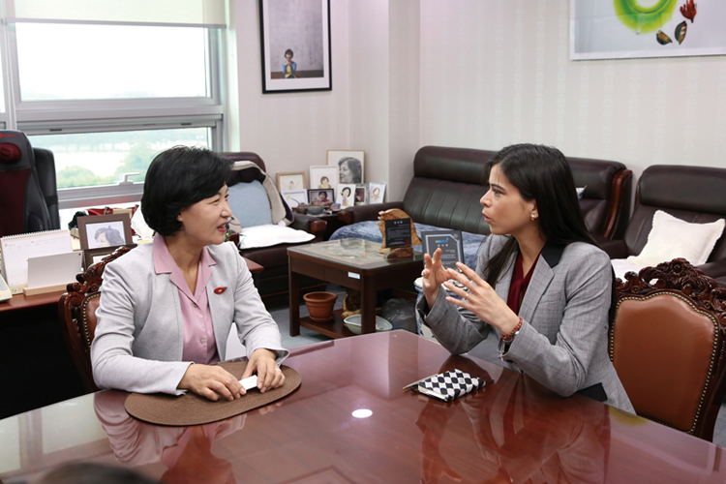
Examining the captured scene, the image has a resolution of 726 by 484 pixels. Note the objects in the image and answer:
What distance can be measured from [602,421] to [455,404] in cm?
31

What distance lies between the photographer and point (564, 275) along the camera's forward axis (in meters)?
1.78

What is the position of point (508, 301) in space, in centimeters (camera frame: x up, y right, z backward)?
(-17, 41, -195)

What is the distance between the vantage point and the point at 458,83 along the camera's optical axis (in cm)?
577

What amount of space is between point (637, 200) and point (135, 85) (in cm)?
381

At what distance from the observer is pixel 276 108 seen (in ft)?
19.5

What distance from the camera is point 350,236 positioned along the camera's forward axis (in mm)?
5223

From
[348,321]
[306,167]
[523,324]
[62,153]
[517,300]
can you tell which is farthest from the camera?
[306,167]

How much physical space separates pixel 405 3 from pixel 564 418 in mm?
4980

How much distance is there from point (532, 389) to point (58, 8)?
466cm

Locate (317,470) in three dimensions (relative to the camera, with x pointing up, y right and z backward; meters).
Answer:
(-0.42, -0.08, -1.27)

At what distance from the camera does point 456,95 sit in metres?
5.79

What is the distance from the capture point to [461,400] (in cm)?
158

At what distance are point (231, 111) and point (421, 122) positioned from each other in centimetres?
166

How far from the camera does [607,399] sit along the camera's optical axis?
1723 mm

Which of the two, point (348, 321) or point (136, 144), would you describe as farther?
point (136, 144)

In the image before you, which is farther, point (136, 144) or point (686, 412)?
point (136, 144)

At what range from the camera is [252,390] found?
1.61 meters

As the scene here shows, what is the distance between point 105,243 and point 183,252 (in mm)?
1174

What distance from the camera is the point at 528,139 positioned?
5297 mm

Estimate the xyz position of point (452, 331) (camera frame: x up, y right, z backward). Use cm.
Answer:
(-24, 24, -181)

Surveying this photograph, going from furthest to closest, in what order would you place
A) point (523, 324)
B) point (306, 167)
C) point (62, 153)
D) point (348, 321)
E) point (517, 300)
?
point (306, 167) > point (62, 153) > point (348, 321) > point (517, 300) > point (523, 324)

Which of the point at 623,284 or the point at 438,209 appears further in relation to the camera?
the point at 438,209
